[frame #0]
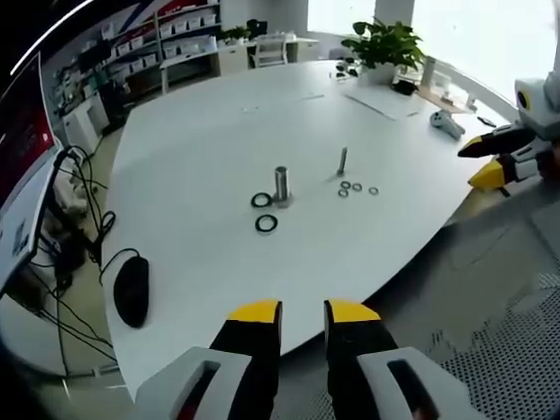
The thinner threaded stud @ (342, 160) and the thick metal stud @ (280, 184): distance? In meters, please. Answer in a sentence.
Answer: distance from the thinner threaded stud @ (342, 160) to the thick metal stud @ (280, 184) is roughly 0.133 m
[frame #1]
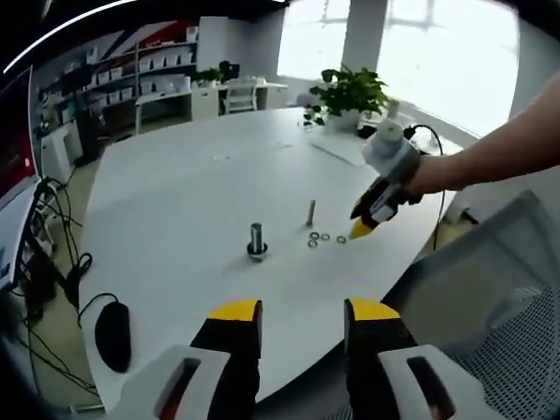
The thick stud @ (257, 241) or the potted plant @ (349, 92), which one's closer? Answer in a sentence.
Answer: For the potted plant @ (349, 92) versus the thick stud @ (257, 241), closer to the camera is the thick stud.
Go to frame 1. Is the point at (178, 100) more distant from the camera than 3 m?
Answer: yep
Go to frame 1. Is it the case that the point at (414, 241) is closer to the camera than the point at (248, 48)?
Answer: yep
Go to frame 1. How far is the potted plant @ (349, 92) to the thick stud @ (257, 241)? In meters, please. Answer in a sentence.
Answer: The vector from the potted plant @ (349, 92) to the thick stud @ (257, 241) has a length of 0.939 m.
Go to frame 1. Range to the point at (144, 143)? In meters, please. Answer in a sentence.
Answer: The camera is separated from the point at (144, 143) by 0.792 m.
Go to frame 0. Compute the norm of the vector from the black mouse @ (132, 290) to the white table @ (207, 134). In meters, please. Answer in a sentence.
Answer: Measured point to point, the black mouse @ (132, 290) and the white table @ (207, 134) are 0.432 m apart.
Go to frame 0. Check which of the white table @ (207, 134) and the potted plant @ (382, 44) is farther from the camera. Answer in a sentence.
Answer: Out of the white table @ (207, 134) and the potted plant @ (382, 44), the one further from the camera is the potted plant.
